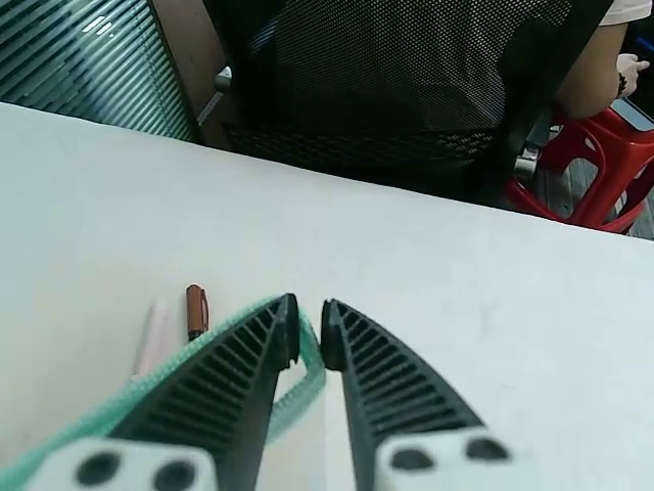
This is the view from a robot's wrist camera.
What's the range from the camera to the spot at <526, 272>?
41.3cm

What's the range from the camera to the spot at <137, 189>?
47.4cm

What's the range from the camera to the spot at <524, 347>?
37.1cm

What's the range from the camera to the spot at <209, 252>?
42.5cm

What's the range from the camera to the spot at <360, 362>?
10.9cm

